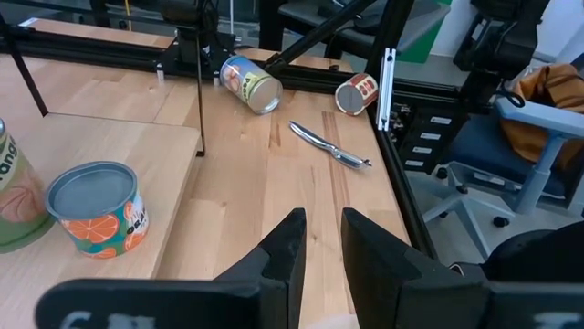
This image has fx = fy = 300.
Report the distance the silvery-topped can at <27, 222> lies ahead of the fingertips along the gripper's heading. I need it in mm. 119 millimeters.
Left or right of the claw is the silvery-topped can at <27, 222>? Left.
